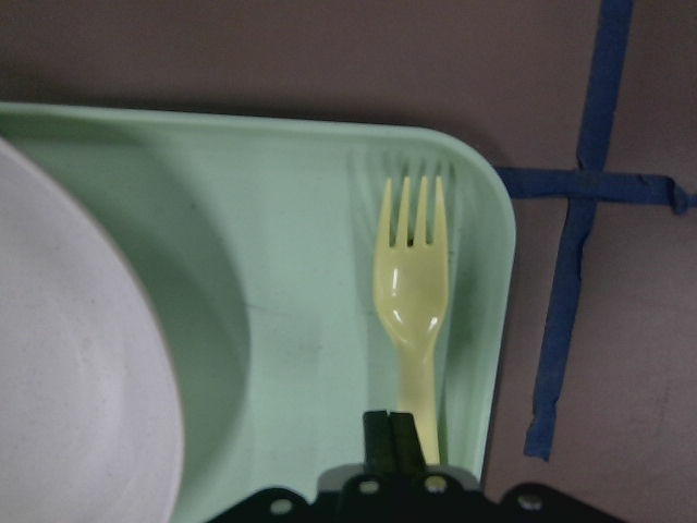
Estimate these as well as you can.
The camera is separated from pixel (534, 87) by 161 millimetres.
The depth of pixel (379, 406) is 185 millimetres.
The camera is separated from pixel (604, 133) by 165 millimetres.
